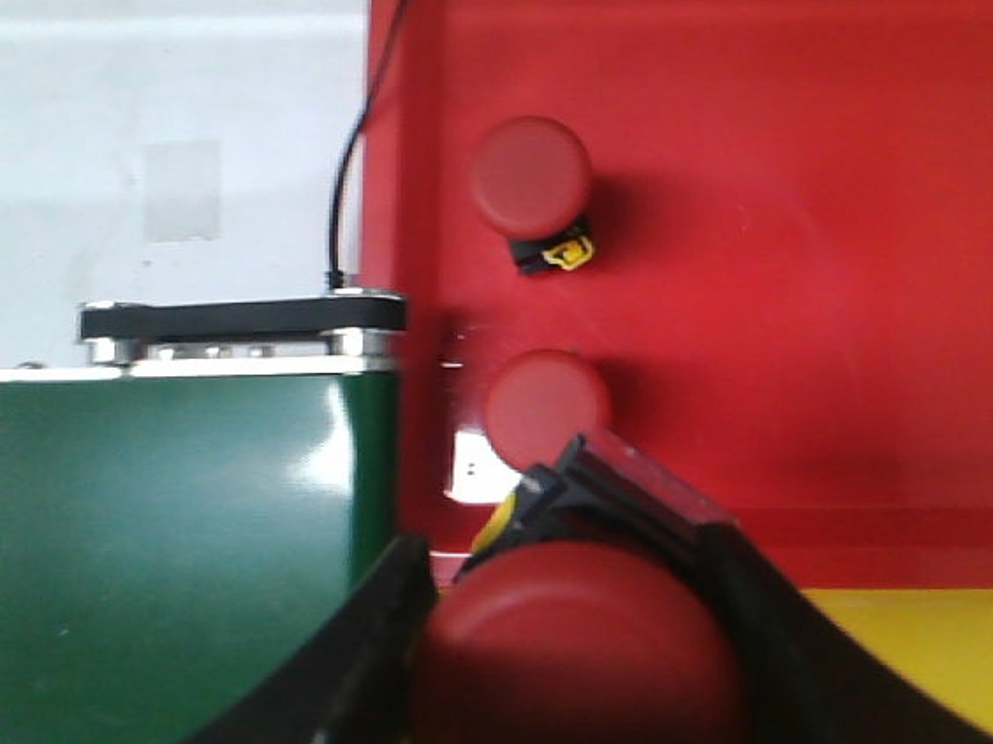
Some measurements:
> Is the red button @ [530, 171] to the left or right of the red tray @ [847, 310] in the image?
left
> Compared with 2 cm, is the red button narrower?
no
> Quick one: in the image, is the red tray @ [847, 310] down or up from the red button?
down
